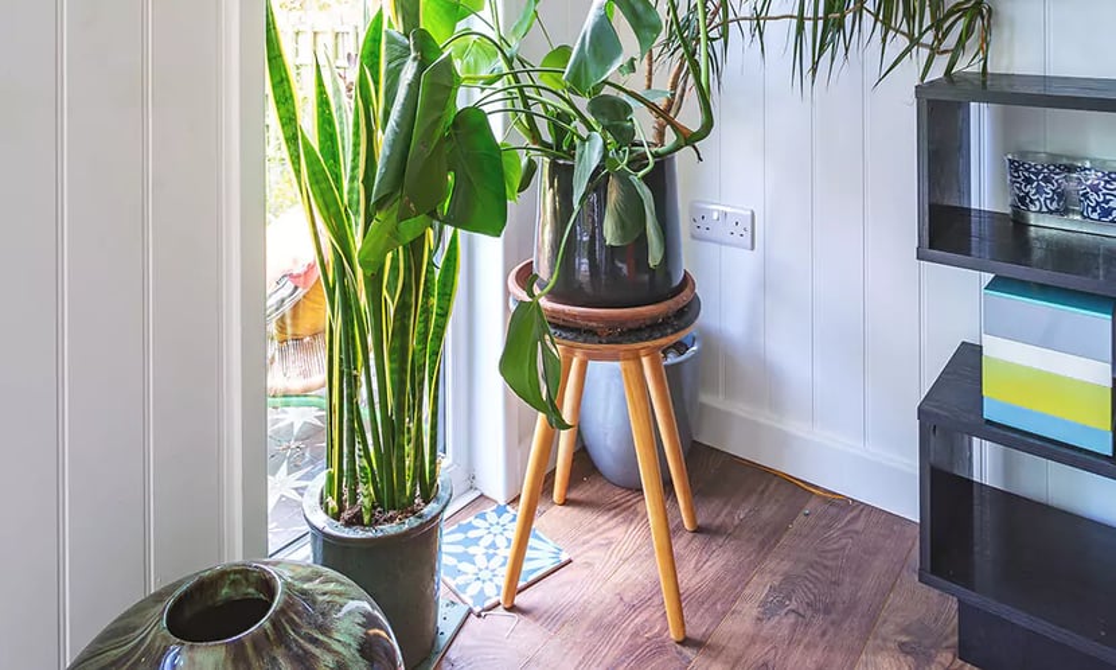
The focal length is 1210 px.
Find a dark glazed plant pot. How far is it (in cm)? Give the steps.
Pixel: (592, 250)
Endpoints: (538, 218), (683, 272)
Size in pixels = sqrt((683 - 538)^2 + (272 - 218)^2) = 155 px
Actual size: about 24.3 cm
Distance = focal length * actual size / size in pixels = 1210 * 24.3 / 155 = 189.7 cm
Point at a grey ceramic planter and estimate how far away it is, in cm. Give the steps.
Pixel: (617, 424)
Endpoints: (589, 456), (701, 350)
Size in pixels = sqrt((701 - 589)^2 + (456 - 350)^2) = 154 px
Actual size: about 31.4 cm
Distance = focal length * actual size / size in pixels = 1210 * 31.4 / 154 = 246.7 cm
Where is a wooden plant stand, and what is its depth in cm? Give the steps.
Pixel: (640, 415)
Endpoints: (621, 310), (672, 638)
Size in pixels = sqrt((672 - 621)^2 + (638 - 310)^2) = 332 px
Actual size: about 54.7 cm
Distance = focal length * actual size / size in pixels = 1210 * 54.7 / 332 = 199.4 cm
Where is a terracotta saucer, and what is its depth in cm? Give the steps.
Pixel: (601, 312)
Endpoints: (511, 296), (689, 303)
Size in pixels = sqrt((689 - 511)^2 + (303 - 296)^2) = 178 px
Actual size: about 28.0 cm
Distance = focal length * actual size / size in pixels = 1210 * 28.0 / 178 = 190.3 cm
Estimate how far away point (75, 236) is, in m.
1.60
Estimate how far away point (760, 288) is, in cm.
251.0
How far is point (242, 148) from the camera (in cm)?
175.9
